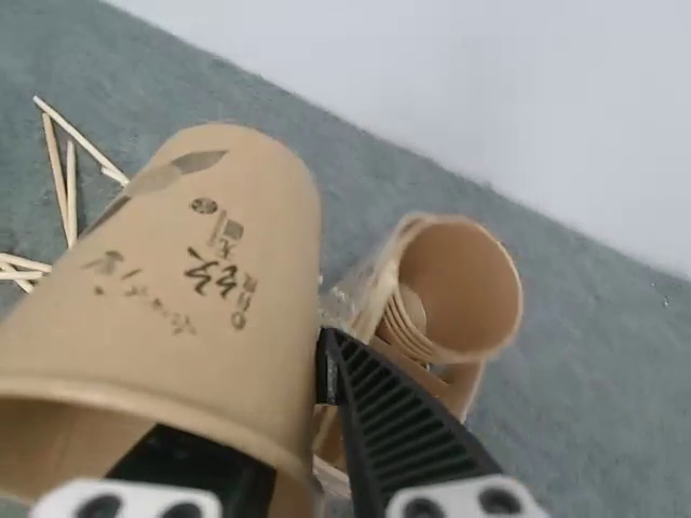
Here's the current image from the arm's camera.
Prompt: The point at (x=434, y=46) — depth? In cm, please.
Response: 43.3 centimeters

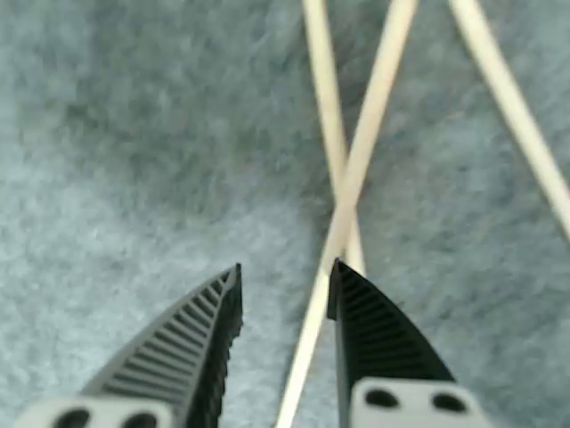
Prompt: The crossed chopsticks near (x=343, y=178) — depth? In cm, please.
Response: 11.6 centimeters

